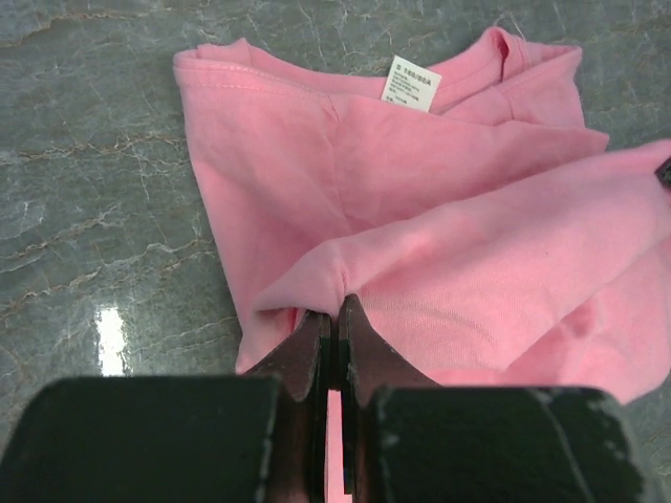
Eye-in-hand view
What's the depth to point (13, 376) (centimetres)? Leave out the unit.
17.8

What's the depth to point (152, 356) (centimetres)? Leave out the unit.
19.6

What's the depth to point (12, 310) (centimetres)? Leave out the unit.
17.8

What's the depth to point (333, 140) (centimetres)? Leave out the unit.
21.9

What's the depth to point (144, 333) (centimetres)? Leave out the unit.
19.5

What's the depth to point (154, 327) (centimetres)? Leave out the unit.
19.7

